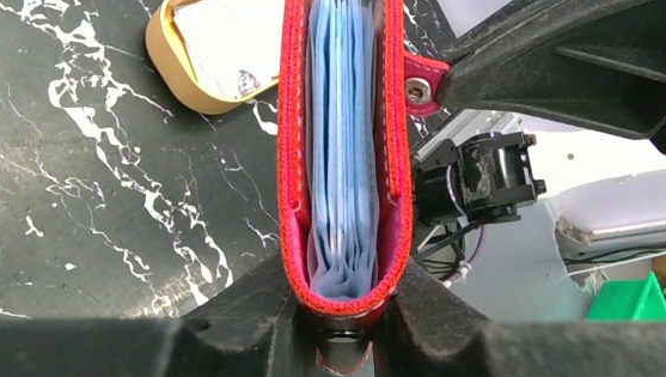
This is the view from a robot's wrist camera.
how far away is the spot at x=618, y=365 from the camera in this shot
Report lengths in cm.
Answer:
around 3.1 cm
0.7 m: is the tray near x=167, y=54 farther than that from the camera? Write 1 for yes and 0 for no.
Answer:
0
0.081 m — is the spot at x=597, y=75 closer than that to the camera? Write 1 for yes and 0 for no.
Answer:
0
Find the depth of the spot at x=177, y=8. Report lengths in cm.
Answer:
around 43.0 cm
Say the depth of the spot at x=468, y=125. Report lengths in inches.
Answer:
around 27.6 in
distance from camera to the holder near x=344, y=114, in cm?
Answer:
around 9.1 cm
